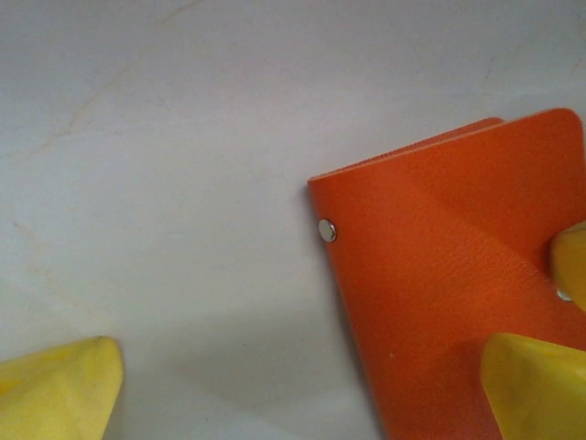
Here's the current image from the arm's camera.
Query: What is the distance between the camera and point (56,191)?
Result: 8.8cm
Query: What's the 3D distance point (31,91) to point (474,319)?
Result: 12.7cm
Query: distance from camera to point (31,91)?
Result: 8.5cm
